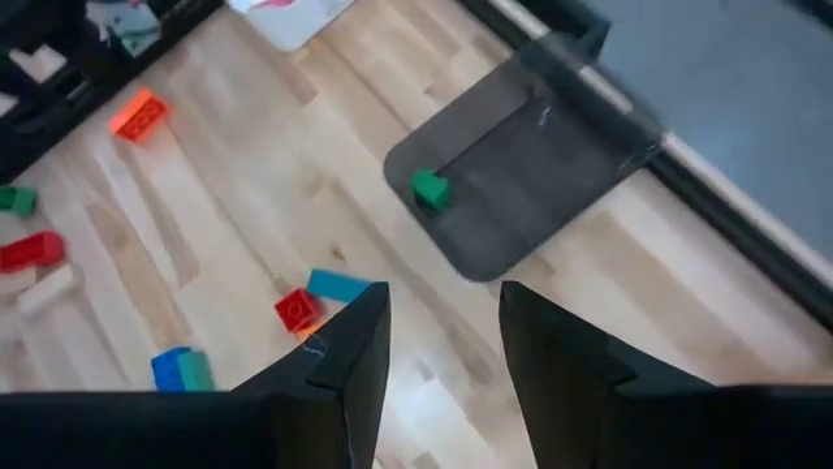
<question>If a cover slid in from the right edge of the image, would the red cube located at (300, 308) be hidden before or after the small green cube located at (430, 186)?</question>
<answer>after</answer>
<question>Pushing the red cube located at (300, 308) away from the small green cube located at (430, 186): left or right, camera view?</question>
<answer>left</answer>
